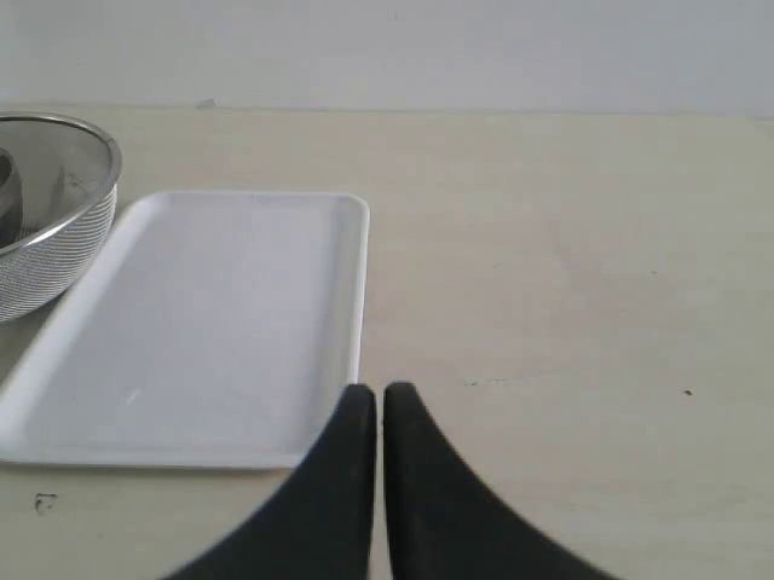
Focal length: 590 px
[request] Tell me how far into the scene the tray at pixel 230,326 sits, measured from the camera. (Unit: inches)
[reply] It's roughly 14.9 in from the lens.
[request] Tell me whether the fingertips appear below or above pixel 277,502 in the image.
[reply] In the image, the fingertips are above pixel 277,502.
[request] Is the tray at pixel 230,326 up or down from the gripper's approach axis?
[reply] Move the gripper down.
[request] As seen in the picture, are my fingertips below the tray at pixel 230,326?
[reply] Yes.
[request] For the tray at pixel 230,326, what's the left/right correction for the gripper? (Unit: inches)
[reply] Around 3.7 in left.
